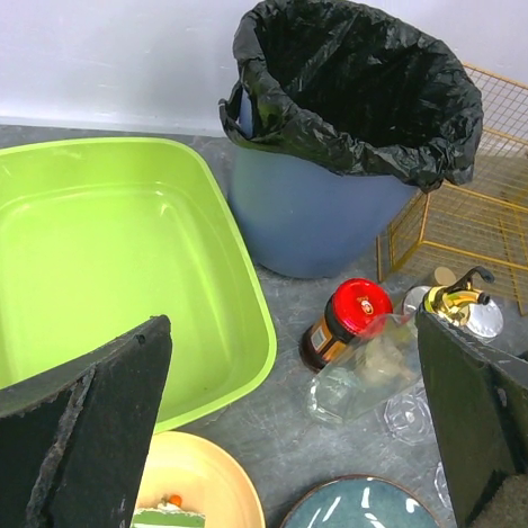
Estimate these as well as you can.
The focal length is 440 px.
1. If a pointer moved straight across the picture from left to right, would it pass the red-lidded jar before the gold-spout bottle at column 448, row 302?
Yes.
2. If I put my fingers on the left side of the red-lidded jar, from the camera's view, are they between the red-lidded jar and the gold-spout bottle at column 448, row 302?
No.
